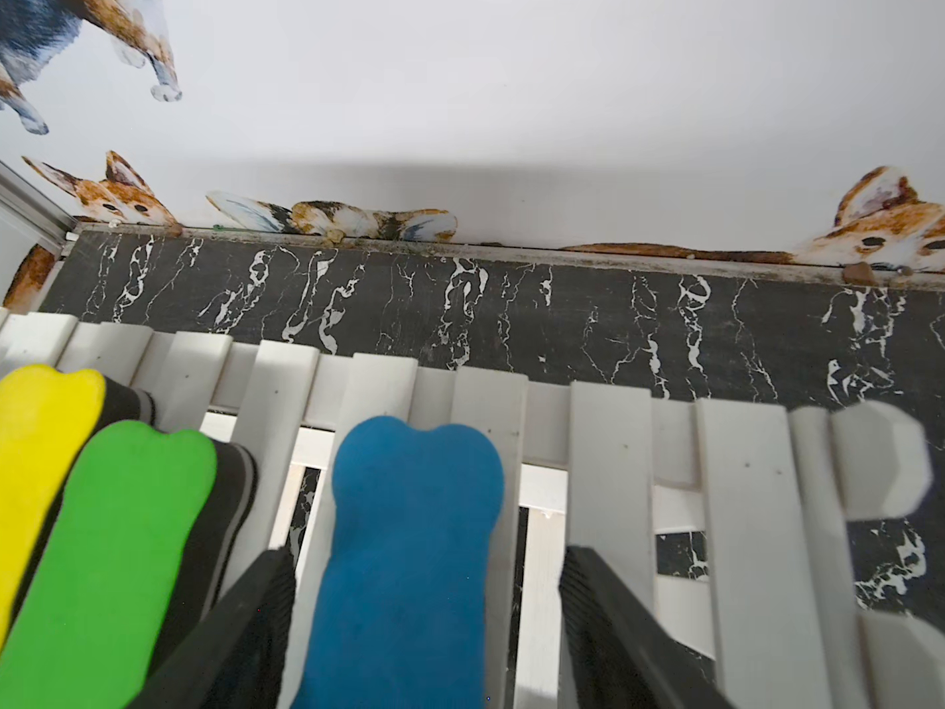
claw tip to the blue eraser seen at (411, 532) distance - 1 centimetre
